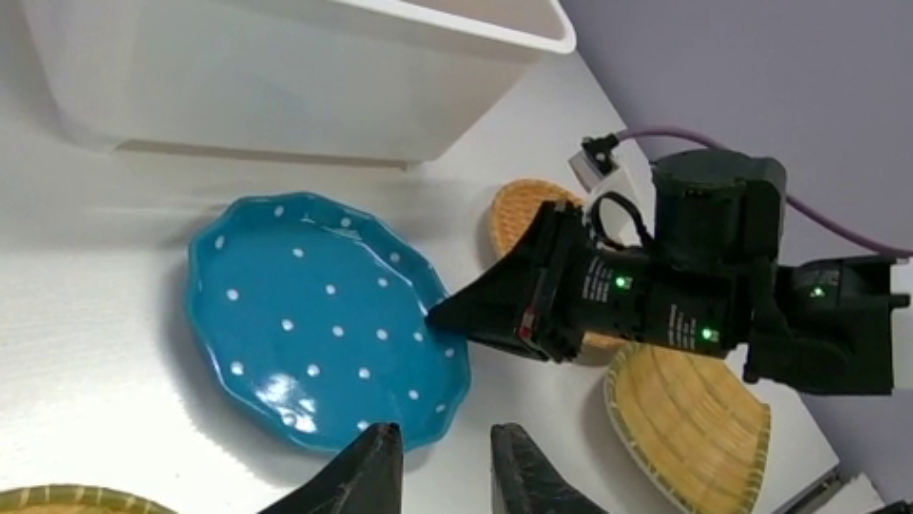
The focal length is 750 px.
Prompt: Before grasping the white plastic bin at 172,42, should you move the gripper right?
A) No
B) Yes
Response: A)

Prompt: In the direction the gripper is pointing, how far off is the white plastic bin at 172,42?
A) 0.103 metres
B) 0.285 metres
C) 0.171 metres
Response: B)

